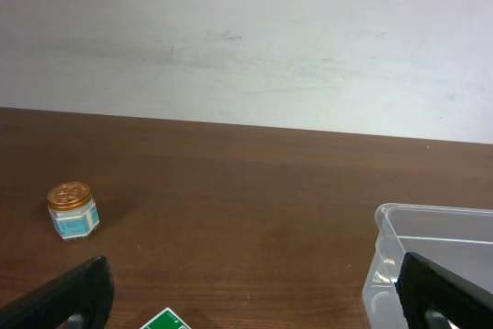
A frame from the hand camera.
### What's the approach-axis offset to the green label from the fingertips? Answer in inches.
3.2 in.

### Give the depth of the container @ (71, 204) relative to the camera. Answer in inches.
11.8 in.

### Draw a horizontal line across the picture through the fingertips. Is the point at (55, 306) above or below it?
Below.

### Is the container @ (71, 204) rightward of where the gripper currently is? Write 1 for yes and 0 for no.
0

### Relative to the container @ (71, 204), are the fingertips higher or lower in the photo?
Lower.

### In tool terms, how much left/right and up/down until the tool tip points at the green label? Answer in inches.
Left 2.8 in and down 5.2 in.

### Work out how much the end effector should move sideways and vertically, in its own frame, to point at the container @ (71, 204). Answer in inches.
Left 7.5 in and down 3.7 in.

